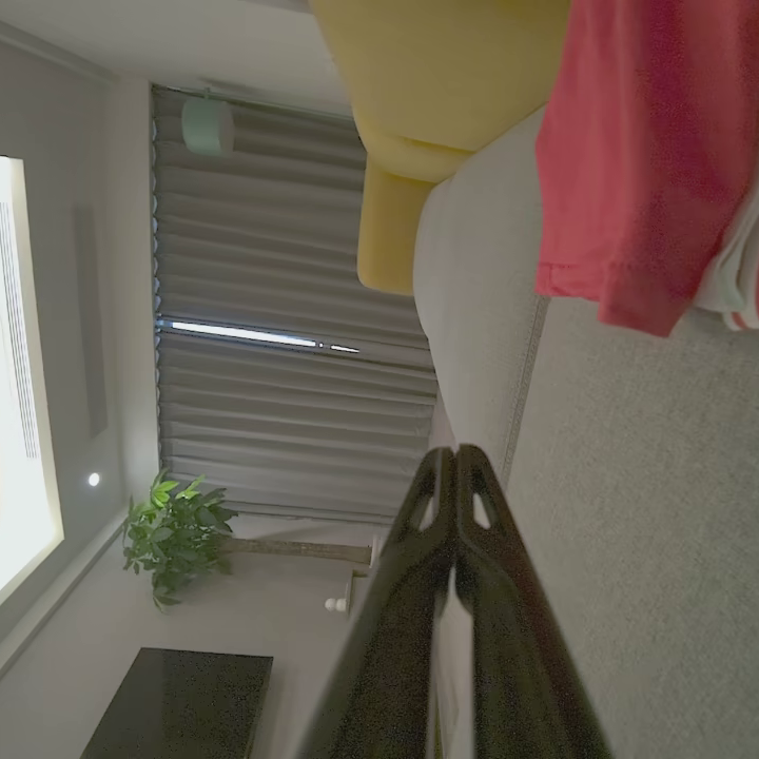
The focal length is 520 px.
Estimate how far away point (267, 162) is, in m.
3.253
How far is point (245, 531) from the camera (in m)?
3.895
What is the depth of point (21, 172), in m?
2.447
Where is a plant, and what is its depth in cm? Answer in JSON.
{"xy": [174, 528], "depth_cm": 316.1}
